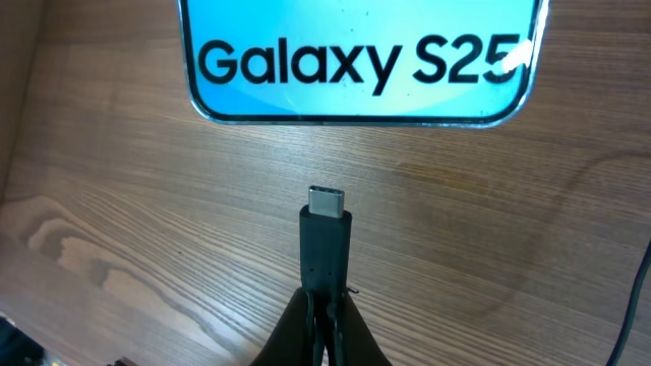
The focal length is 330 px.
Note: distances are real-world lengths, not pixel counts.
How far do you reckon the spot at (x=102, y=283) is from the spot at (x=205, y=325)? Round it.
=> 8 inches
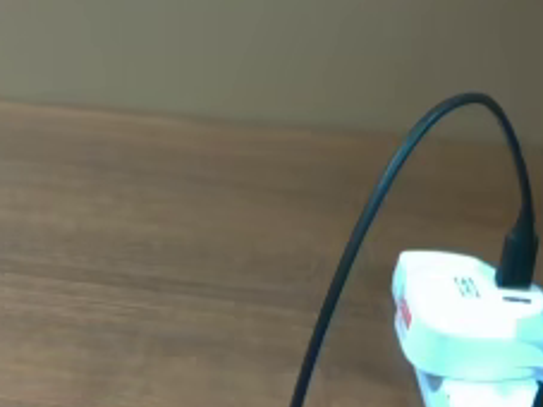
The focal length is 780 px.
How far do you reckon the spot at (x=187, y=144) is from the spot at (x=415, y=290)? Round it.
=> 11 inches
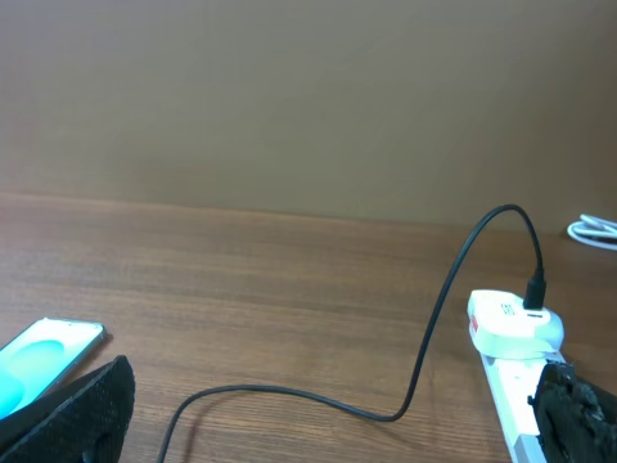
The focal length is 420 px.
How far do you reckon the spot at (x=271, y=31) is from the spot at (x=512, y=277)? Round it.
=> 17 inches
